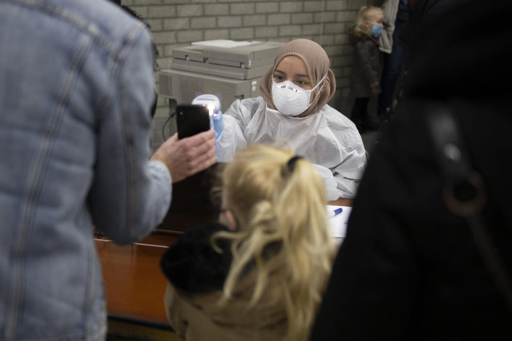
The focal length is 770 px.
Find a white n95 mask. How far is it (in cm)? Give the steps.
Position in the image: (292, 97)
Edge pixels: (272, 99), (319, 93)
Size in pixels = sqrt((319 - 272)^2 + (99 - 93)^2) = 47 px
Actual size ≈ 16.3 cm
Depth = focal length * actual size / size in pixels = 770 * 16.3 / 47 = 267.0 cm
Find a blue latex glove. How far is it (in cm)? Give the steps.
Position in the image: (218, 124)
Edge pixels: (217, 140), (218, 110)
Size in pixels = sqrt((218 - 217)^2 + (140 - 110)^2) = 30 px
Actual size ≈ 8.8 cm
Depth = focal length * actual size / size in pixels = 770 * 8.8 / 30 = 225.9 cm
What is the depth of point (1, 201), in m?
1.43
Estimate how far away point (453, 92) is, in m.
1.30
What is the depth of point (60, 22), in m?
1.43
